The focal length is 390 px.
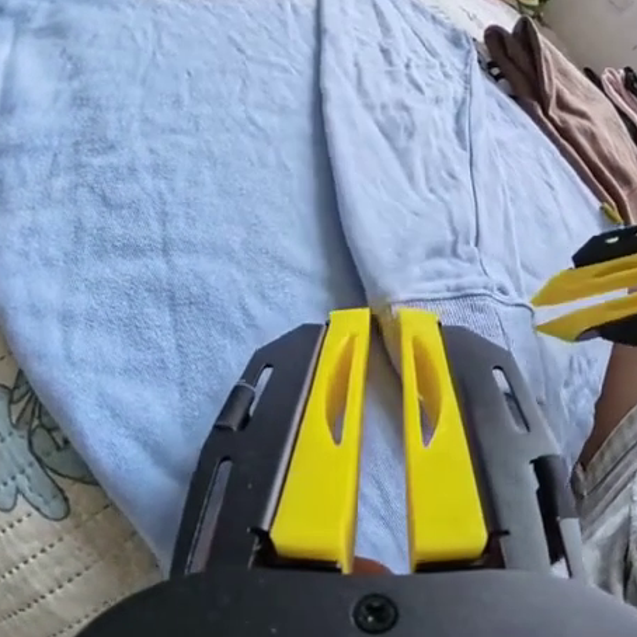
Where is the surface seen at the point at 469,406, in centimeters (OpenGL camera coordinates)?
(3.4, -2.0, -8.3)

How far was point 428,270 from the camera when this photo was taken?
0.244 metres

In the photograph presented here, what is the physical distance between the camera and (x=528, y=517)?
59 mm

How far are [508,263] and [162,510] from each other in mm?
287

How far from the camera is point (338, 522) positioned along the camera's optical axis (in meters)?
0.065

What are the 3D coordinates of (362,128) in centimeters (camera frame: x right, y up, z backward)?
(3.0, 14.5, -27.8)

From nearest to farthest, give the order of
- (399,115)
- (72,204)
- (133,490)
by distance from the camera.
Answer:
(133,490) < (72,204) < (399,115)

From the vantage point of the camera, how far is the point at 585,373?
0.306 meters

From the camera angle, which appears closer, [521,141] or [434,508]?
[434,508]

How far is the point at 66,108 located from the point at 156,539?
22.1cm

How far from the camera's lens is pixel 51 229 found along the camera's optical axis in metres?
0.159

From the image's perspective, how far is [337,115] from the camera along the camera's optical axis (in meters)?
0.272

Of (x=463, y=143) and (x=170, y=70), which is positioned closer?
(x=170, y=70)

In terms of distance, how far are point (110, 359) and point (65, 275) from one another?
0.143 feet

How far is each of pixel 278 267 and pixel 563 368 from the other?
0.793ft

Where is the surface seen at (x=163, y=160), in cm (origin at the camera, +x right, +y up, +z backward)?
(-8.6, 8.3, -19.6)

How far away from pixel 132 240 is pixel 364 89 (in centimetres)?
24.1

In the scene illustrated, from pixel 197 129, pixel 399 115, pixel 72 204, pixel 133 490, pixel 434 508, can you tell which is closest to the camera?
pixel 434 508

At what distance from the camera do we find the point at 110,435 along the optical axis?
0.137 meters

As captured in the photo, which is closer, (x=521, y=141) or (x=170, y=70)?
(x=170, y=70)

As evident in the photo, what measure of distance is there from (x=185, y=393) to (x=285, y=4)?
37.6cm

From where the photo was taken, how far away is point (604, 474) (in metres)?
0.466

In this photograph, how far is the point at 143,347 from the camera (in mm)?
158
